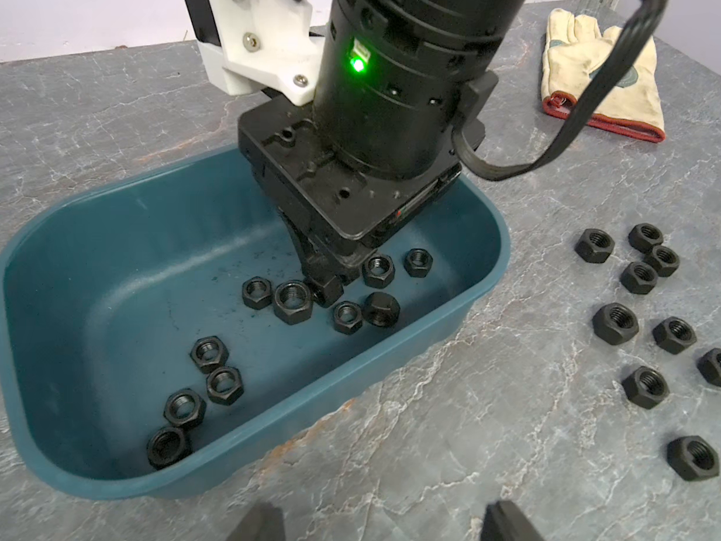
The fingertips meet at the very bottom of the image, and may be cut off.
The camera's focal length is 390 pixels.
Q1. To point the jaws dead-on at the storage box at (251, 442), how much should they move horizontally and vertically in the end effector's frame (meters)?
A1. Go 0.052 m left and 0.036 m down.

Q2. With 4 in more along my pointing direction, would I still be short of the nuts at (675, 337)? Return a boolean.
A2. True

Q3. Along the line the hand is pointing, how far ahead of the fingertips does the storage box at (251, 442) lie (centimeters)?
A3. Looks like 5.8 cm.

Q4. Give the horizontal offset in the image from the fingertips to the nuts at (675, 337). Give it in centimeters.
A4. Around 19.9 cm right.

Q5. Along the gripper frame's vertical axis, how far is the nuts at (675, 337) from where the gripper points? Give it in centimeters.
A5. Move the gripper 5.3 cm down.

